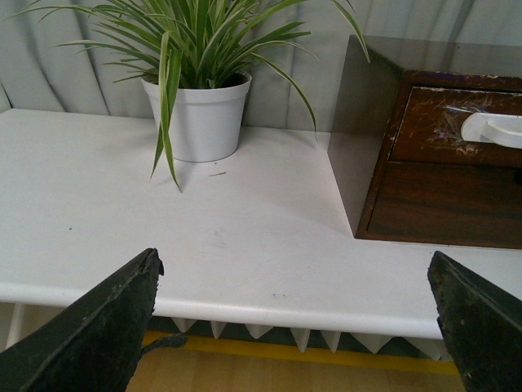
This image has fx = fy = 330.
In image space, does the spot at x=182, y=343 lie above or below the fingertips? Below.
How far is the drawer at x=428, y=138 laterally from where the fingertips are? 162 mm to the right.
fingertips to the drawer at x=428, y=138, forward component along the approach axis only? 239 mm.
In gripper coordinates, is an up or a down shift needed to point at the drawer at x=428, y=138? Down.
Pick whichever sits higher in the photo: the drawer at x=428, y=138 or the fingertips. The drawer at x=428, y=138.
